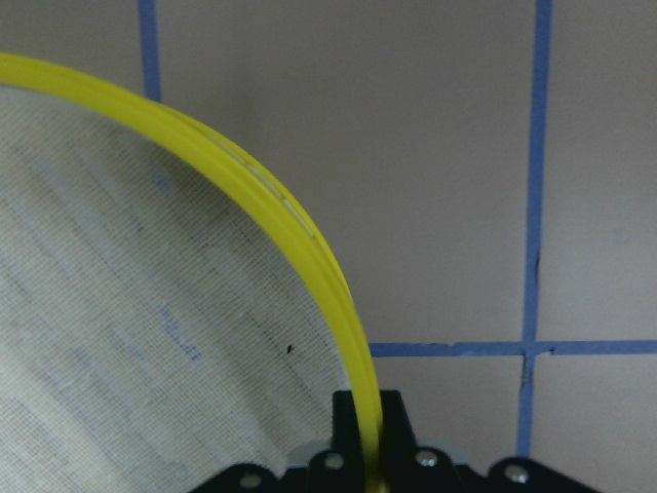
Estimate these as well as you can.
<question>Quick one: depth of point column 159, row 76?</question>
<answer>Roughly 28.3 centimeters</answer>
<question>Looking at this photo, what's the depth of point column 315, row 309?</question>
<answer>Roughly 15.3 centimeters</answer>
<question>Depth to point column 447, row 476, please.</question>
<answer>Roughly 10.7 centimeters</answer>
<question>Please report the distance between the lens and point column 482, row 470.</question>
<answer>Roughly 33.3 centimeters</answer>
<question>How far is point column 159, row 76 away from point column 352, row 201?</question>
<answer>Roughly 13.8 centimeters</answer>
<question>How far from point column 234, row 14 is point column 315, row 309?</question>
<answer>Roughly 20.7 centimeters</answer>
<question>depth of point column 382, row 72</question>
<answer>Roughly 28.7 centimeters</answer>
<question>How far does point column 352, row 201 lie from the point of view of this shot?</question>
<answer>Roughly 30.0 centimeters</answer>
